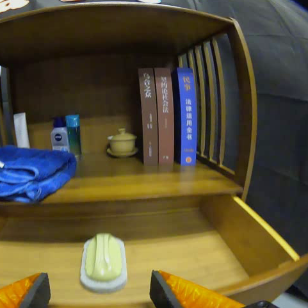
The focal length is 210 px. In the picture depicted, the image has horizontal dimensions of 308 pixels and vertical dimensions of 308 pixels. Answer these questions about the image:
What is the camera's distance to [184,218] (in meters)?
0.46

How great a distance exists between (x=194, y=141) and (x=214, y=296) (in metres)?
0.44

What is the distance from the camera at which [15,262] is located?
0.27m

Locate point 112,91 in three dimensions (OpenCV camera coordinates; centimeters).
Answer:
(-11.4, -22.0, 60.7)

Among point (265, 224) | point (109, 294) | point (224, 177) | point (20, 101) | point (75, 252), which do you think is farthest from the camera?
point (20, 101)

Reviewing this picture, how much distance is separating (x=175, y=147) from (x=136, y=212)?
0.21 metres

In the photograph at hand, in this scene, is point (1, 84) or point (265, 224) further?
point (1, 84)

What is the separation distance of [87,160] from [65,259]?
1.015 ft

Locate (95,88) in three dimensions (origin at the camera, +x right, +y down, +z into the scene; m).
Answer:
(-0.162, -0.235, 0.593)

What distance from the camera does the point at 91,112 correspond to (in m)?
0.61

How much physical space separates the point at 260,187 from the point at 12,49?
3.526 feet

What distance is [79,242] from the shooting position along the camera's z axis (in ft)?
1.15

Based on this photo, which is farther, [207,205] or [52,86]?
[52,86]

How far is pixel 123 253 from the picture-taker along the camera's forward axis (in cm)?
30.7

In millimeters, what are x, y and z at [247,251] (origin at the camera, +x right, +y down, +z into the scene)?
(172, 175, 299)

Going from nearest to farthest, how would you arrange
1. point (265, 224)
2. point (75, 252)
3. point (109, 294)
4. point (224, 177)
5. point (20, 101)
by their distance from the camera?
1. point (109, 294)
2. point (265, 224)
3. point (75, 252)
4. point (224, 177)
5. point (20, 101)

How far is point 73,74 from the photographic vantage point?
1.859 ft

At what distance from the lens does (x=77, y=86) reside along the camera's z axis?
579 millimetres

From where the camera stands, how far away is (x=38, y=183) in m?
0.31

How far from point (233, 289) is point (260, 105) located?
0.87 metres

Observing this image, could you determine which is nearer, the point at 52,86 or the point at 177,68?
the point at 177,68

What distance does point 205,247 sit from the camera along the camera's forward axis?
1.178 feet

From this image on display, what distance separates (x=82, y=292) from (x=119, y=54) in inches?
27.20
